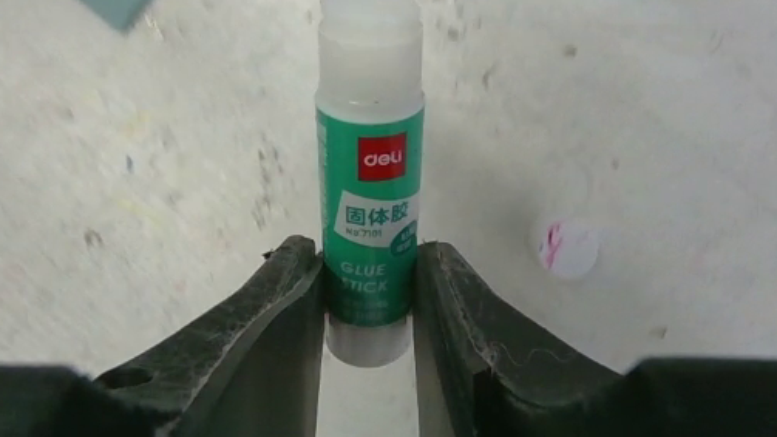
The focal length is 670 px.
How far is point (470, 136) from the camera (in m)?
0.24
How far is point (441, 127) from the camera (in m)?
0.24
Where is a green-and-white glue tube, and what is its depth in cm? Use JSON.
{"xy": [369, 31], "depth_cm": 10.6}
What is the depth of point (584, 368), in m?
0.08
